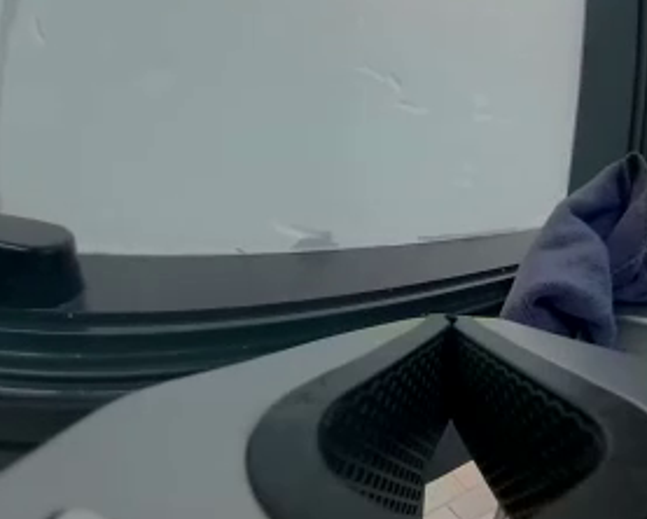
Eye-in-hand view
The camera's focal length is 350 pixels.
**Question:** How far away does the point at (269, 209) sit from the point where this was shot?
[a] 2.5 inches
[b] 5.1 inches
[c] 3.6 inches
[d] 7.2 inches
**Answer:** [d]

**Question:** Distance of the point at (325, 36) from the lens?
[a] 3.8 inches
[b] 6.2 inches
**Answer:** [b]

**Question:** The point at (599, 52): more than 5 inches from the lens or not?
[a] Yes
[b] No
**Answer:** [a]

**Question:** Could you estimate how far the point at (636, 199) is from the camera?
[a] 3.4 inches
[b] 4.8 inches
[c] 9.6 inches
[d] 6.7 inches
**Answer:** [b]

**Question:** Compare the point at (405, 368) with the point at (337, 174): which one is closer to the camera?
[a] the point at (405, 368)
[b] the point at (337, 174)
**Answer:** [a]

